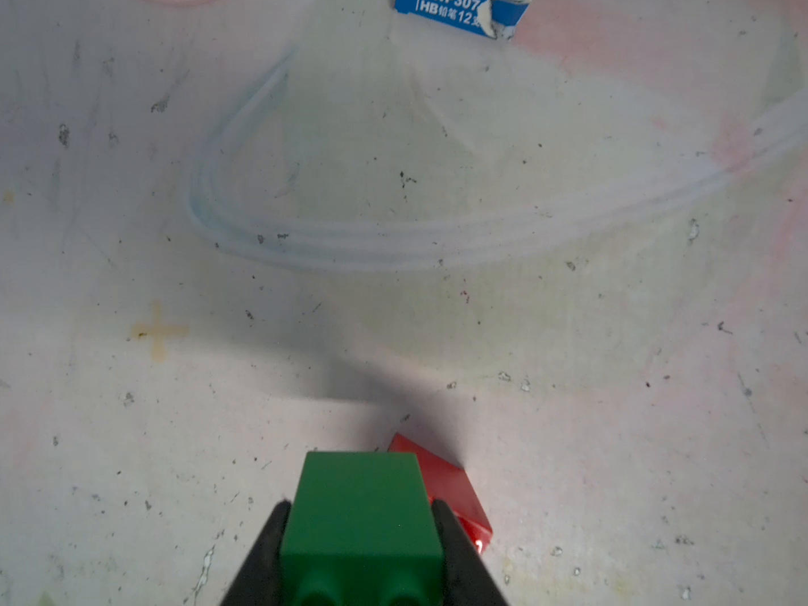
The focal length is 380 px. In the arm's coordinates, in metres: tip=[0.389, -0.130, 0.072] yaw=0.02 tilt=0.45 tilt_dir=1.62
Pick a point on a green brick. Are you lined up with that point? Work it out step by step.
Green brick: at (363, 555)
Spot straight below the gripper: (360, 505)
Offset right in the picture ≈ 0.001 m
Offset up in the picture ≈ 0.007 m (as if seen from straight overhead; perspective puts the point's pixel below the landing spot)
Picture right, in the arm's axes = (cos(yaw), sin(yaw)) = (cos(0.02), sin(0.02)) = (1.000, 0.020)
Picture up, in the arm's axes = (-sin(yaw), cos(yaw)) = (-0.020, 1.000)
Move = offset right * picture right + offset up * picture up = 0.001 * (1.000, 0.020) + 0.007 * (-0.020, 1.000) = (0.001, 0.007) m
New position = tip + move = (0.389, -0.130) + (0.001, 0.007) = (0.390, -0.123) m
Length of the move = sqrt(0.001^2 + 0.007^2) = 0.007 m
Lined up (within 0.02 m)? 0.007 < 0.02, so yes
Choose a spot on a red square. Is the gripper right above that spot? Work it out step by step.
Red square: at (446, 481)
Spot straight below the gripper: (360, 505)
Offset right in the picture ≈ 0.031 m
Offset up in the picture ≈ -0.018 m (as if seen from straight overhead; perspective puts the point's pixel above the landing spot)
Picture right, in the arm's axes = (cos(yaw), sin(yaw)) = (cos(0.02), sin(0.02)) = (1.000, 0.020)
Picture up, in the arm's axes = (-sin(yaw), cos(yaw)) = (-0.020, 1.000)
Move = offset right * picture right + offset up * picture up = 0.031 * (1.000, 0.020) + (-0.018) * (-0.020, 1.000) = (0.031, -0.017) m
New position = tip + move = (0.389, -0.130) + (0.031, -0.017) = (0.420, -0.147) m
Length of the move = sqrt(0.031^2 + (-0.017)^2) = 0.035 m
Lined up (within 0.02 m)? 0.035 >= 0.02, so no
